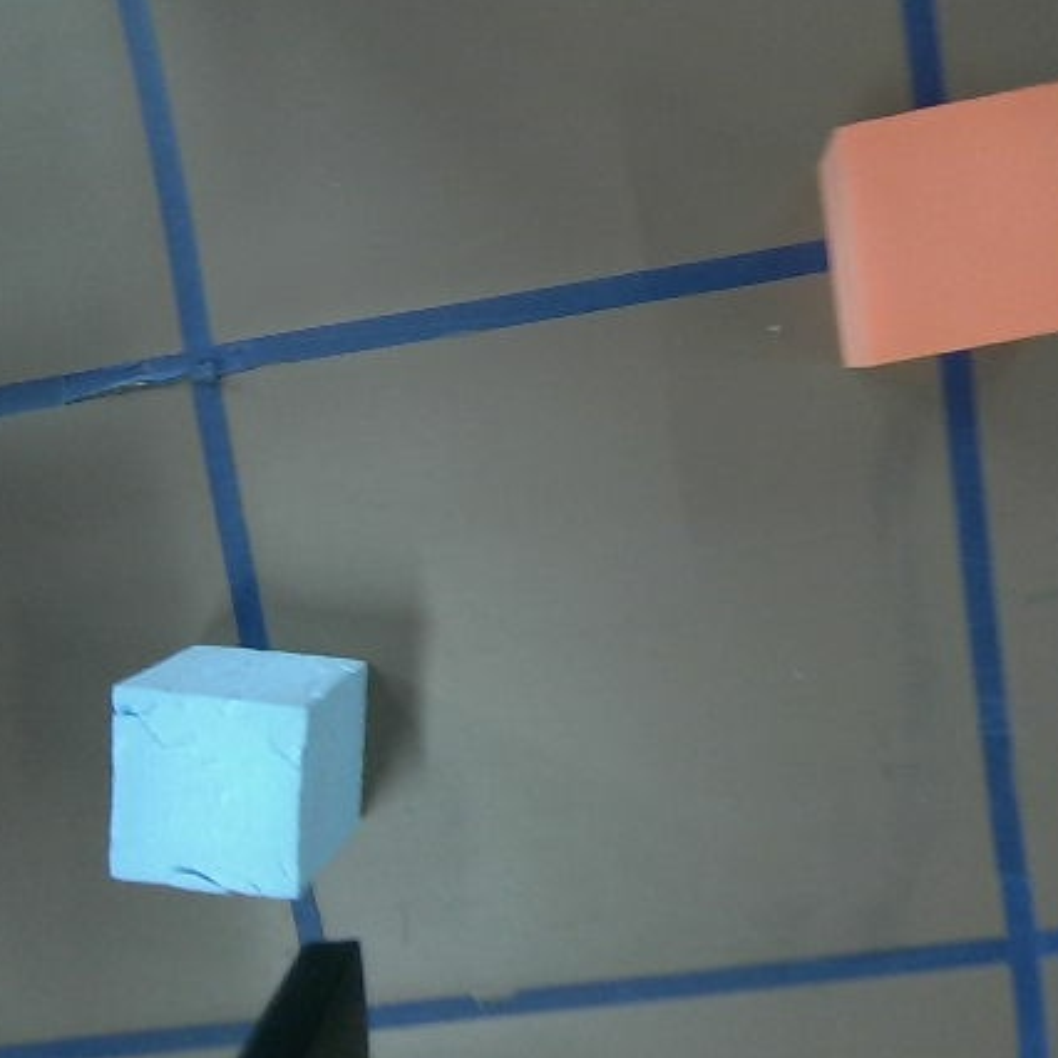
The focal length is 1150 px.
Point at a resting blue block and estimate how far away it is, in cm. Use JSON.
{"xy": [234, 741], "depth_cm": 33.5}
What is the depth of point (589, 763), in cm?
39.1
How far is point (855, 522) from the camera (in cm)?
37.1
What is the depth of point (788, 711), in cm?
38.2
